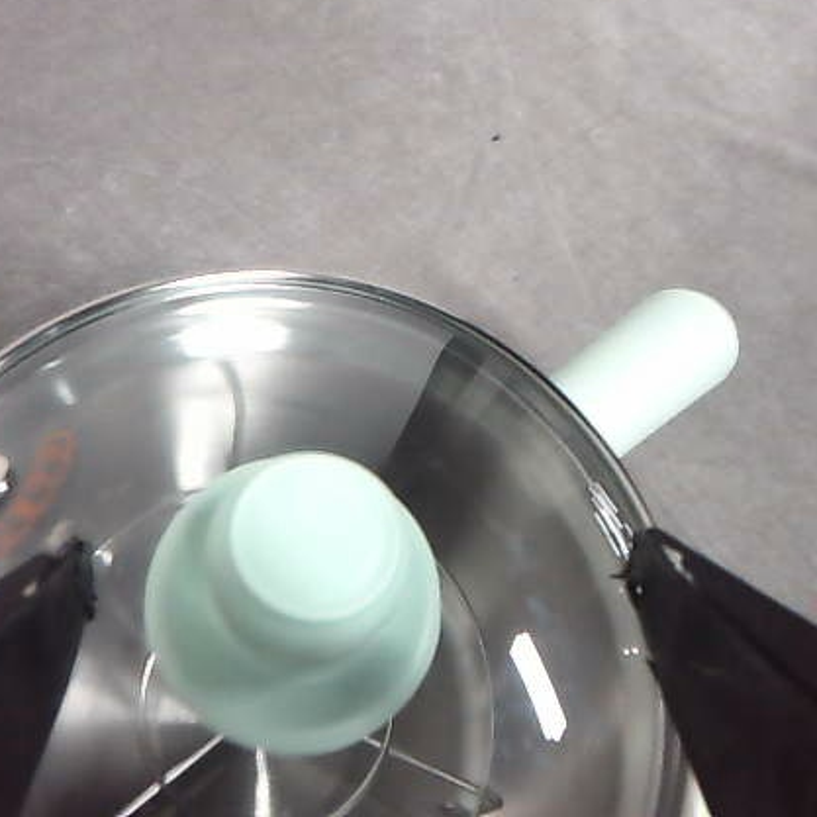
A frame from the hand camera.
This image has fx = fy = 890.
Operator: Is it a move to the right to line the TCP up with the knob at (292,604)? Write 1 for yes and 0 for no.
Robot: 0
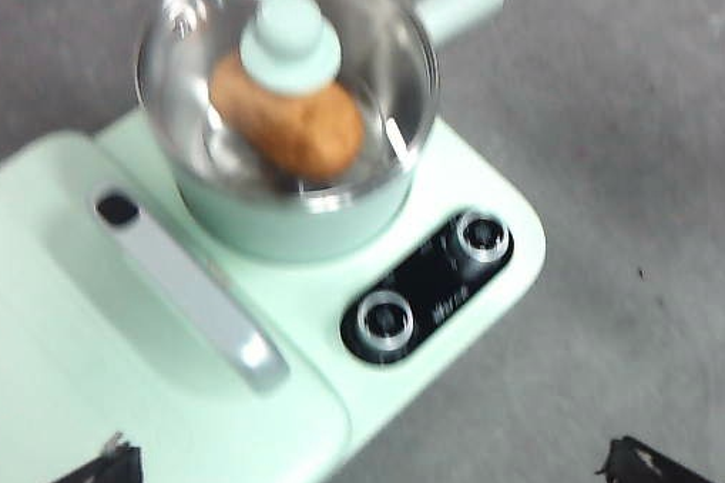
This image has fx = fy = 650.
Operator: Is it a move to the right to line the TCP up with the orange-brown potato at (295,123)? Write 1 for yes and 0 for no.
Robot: 0
